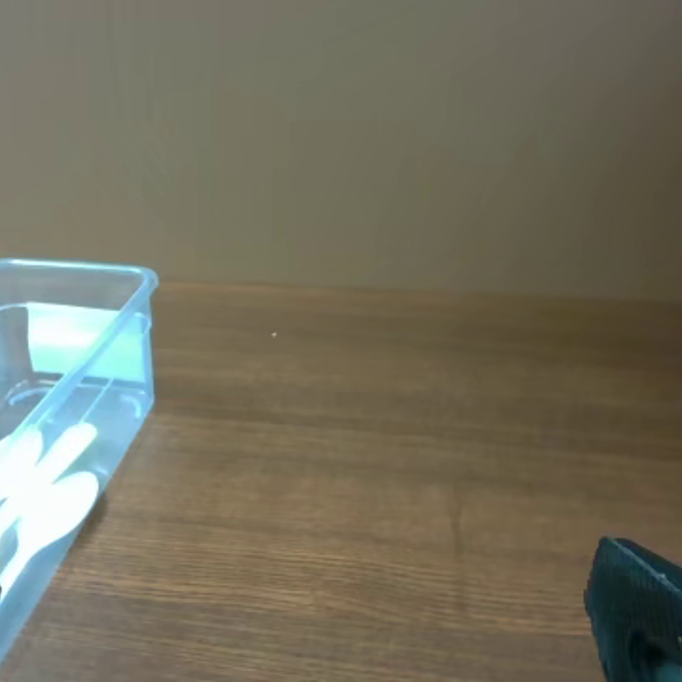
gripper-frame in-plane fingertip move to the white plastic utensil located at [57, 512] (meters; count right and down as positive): (-0.134, 0.164)
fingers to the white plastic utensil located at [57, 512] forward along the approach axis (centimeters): 20.3
